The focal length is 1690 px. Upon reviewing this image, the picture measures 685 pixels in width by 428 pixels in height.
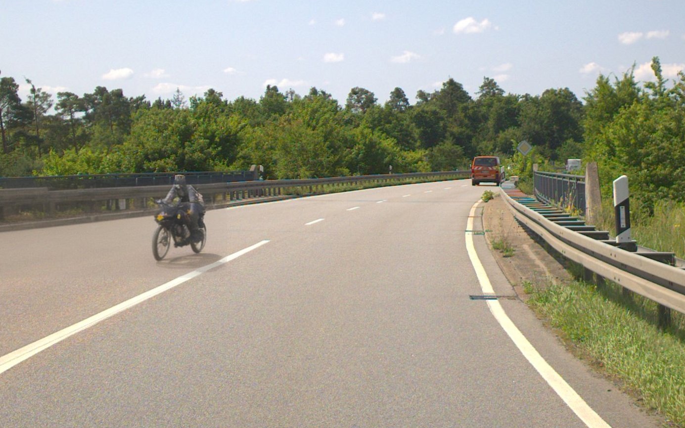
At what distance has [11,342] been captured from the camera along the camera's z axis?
1389cm

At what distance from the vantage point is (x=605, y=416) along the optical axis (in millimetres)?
10219

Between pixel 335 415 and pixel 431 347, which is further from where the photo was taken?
pixel 431 347

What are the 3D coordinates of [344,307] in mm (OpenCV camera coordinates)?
(26, 953, 17408)

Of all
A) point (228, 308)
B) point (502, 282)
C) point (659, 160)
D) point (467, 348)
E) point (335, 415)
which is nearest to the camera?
point (335, 415)

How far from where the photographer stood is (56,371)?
39.1 feet

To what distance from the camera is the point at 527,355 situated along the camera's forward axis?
43.7 feet

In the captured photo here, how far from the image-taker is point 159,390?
11.1m

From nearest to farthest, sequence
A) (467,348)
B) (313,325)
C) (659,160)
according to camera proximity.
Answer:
(467,348) → (313,325) → (659,160)

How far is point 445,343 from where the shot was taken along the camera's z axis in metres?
14.1

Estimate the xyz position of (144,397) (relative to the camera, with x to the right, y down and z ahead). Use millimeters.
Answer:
(-1258, 1162, 10819)

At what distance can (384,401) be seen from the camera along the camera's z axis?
1068 centimetres

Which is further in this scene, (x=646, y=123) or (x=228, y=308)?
(x=646, y=123)

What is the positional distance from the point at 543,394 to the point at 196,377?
2.43 metres

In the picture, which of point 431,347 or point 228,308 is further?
point 228,308

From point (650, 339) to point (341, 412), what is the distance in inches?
134

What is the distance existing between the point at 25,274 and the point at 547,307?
7.73 m

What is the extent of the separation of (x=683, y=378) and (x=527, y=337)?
159 inches

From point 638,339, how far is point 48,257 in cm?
1428

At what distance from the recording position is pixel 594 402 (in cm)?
1079

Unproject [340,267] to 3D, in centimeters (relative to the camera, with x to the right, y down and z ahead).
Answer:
(-3, 74, 2353)

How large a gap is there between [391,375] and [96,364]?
2.18 metres

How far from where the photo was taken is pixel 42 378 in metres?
11.7
